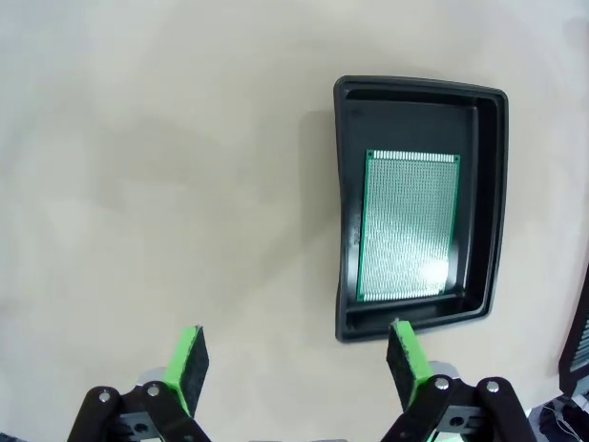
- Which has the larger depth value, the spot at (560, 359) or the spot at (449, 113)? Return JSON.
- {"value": "spot at (560, 359)"}
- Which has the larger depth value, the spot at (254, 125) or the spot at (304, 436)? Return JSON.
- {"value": "spot at (304, 436)"}
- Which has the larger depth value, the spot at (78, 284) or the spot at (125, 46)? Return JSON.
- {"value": "spot at (78, 284)"}
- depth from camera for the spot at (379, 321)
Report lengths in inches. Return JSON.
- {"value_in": 10.2}
